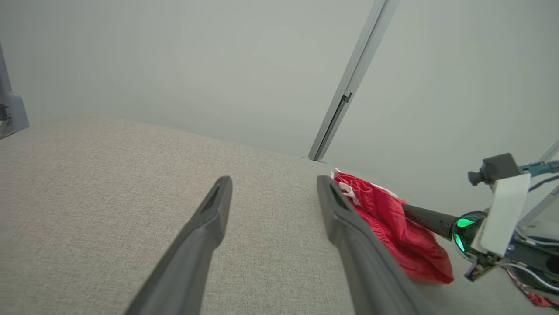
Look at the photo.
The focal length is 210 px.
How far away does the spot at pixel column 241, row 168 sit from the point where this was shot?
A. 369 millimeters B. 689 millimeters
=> A
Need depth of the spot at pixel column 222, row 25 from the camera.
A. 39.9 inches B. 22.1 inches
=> B
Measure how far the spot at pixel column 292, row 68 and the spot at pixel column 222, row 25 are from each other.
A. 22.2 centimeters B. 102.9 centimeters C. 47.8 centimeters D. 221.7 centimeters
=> A
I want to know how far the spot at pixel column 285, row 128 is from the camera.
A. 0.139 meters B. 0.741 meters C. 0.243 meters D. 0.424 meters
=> B
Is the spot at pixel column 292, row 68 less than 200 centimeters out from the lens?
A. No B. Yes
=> B
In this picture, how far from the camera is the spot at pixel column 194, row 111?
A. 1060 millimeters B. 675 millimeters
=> B
